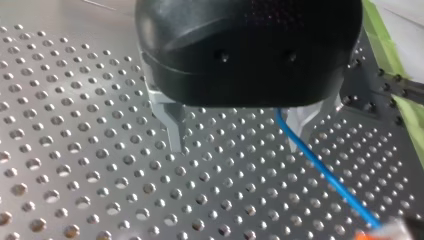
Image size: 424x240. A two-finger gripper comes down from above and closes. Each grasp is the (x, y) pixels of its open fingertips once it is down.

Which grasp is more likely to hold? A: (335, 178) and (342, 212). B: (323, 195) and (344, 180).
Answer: B

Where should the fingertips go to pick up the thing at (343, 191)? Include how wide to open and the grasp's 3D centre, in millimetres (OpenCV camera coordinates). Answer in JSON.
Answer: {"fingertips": [[323, 196], [352, 192]], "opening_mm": 33, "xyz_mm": [108, 57, 268]}

